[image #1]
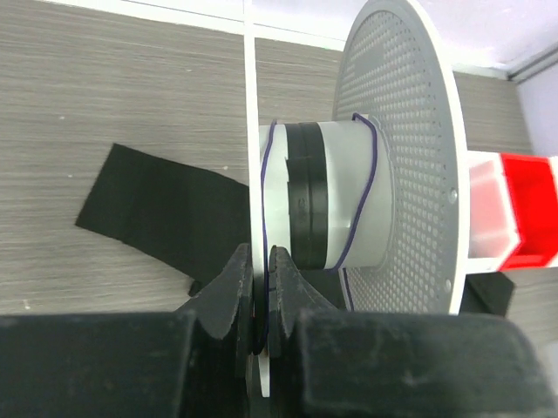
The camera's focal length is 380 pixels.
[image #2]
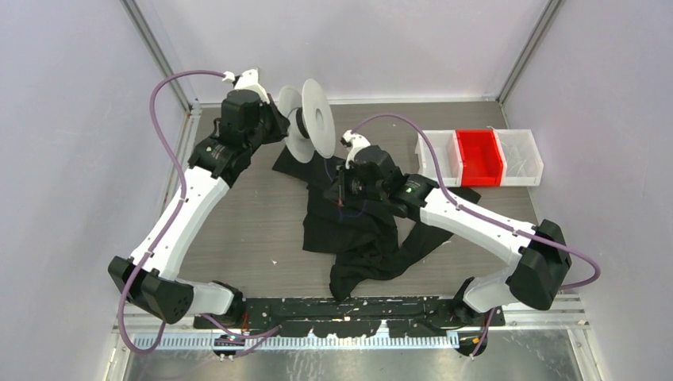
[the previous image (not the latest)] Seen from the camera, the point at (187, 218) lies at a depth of 17.9 inches.
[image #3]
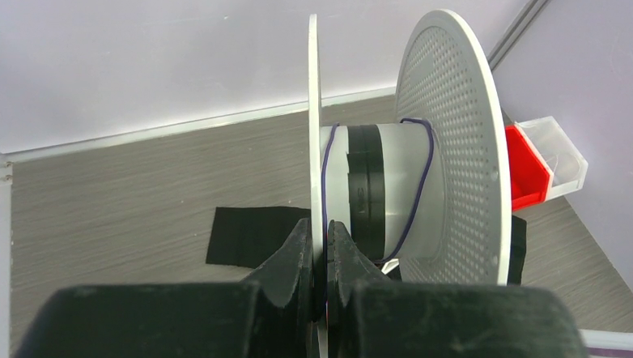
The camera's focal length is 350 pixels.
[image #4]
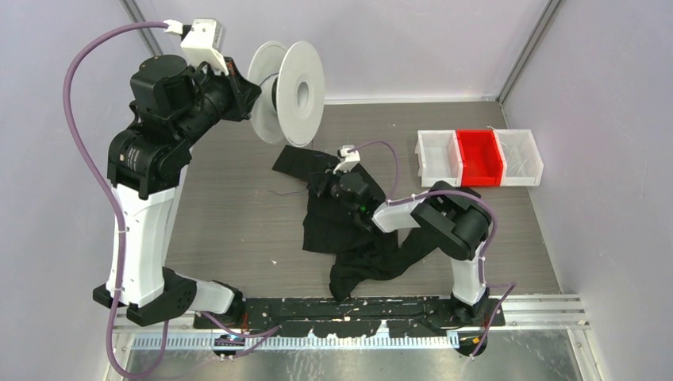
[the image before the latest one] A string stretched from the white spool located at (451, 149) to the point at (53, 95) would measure 26.9 inches.
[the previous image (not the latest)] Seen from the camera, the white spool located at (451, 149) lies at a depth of 6.3 inches.
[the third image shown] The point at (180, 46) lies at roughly 23.8 inches from the camera.
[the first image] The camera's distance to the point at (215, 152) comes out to 19.6 inches.
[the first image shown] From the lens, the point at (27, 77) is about 16.9 inches away.
